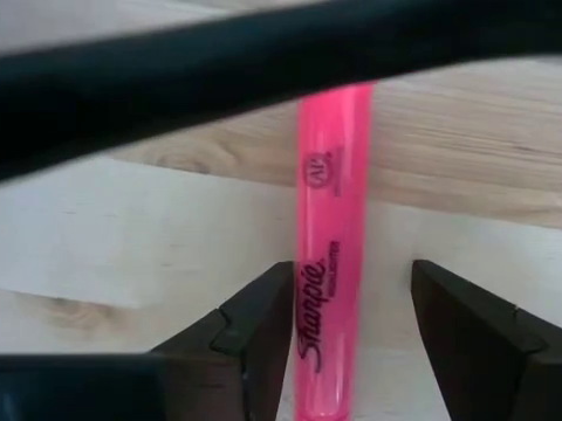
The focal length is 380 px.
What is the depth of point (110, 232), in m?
0.108
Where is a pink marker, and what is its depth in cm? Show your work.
Pixel: (336, 110)
Edge pixels: (299, 250), (362, 254)
Apparent span = sqrt((362 - 299)^2 + (254 - 250)^2) = 63 px
True span ≈ 1.6 cm
Depth = focal length * true span / apparent span = 380 * 1.6 / 63 = 9.7 cm
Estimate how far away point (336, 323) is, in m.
0.099
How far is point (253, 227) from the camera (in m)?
0.106
